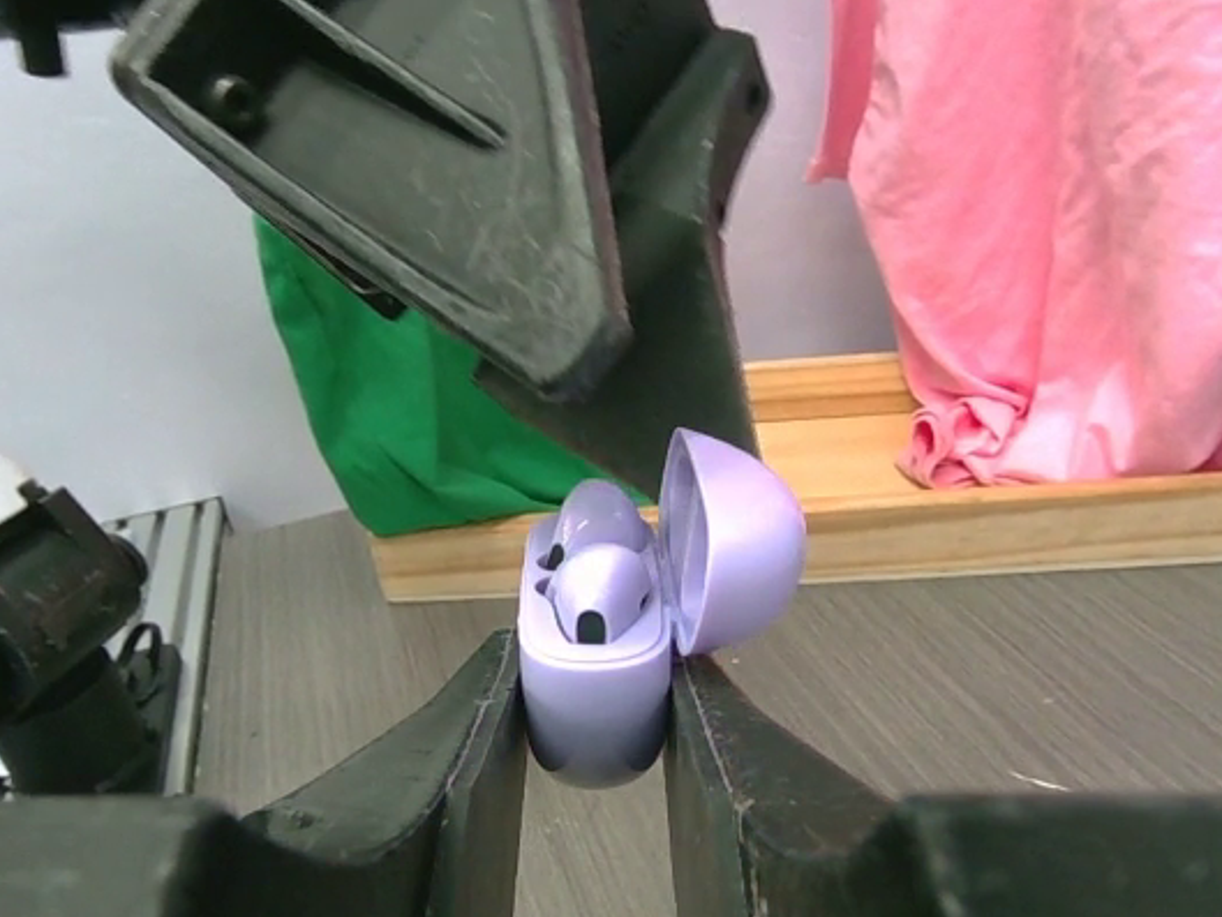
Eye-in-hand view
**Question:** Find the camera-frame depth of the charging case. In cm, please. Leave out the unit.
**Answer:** 11

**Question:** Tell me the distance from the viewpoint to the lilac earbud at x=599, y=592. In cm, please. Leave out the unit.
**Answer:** 12

